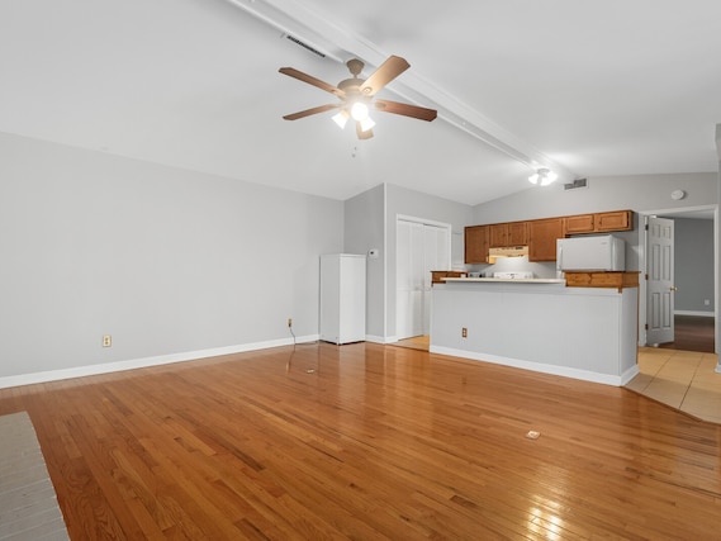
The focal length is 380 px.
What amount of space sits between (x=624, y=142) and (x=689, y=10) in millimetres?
2493

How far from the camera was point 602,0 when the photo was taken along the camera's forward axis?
7.03ft

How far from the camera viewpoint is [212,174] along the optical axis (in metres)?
5.21

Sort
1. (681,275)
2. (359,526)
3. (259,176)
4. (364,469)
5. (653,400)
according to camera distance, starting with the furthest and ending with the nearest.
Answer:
(681,275), (259,176), (653,400), (364,469), (359,526)

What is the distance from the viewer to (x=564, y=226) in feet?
20.5

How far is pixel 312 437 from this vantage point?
2.60 meters

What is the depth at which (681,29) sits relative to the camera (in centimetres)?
231

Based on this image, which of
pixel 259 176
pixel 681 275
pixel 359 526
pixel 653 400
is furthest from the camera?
pixel 681 275

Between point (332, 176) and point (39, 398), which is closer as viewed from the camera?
point (39, 398)

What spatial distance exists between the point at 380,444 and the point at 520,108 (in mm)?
3300

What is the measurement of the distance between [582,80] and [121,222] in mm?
4851

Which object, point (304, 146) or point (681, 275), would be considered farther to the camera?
point (681, 275)

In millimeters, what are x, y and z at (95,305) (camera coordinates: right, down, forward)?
(-2883, 387, 4322)

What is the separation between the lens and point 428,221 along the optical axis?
6763 mm

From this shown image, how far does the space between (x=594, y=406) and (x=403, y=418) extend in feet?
5.37

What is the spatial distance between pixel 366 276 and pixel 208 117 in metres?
3.38

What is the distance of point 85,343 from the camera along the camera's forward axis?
427 cm

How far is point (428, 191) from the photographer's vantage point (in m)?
6.67

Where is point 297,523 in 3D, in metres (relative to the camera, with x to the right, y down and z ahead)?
(-0.28, 1.12, 1.71)

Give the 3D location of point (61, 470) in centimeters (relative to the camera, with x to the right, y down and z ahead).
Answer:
(-168, 113, 223)

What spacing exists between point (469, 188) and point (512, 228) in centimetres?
113

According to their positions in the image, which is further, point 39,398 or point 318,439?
point 39,398

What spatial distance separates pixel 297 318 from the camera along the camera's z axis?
615 centimetres
